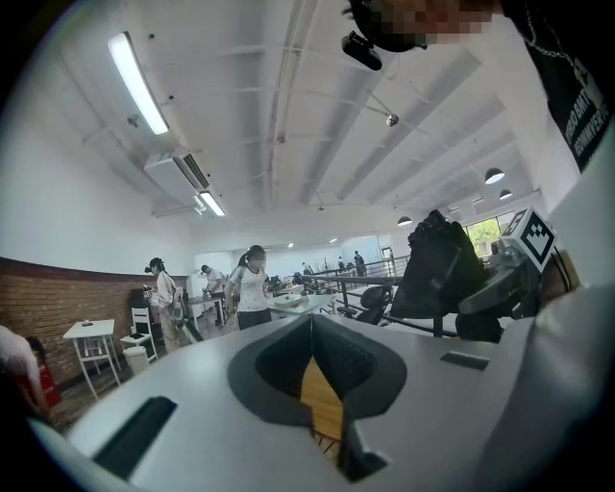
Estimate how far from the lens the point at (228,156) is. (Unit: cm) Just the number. 214.5
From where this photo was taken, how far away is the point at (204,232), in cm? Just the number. 392.8
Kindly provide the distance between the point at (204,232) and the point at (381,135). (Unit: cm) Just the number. 531.7
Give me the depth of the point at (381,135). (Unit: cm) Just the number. 237.7
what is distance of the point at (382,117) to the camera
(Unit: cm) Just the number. 190.1
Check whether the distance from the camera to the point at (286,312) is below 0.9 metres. no
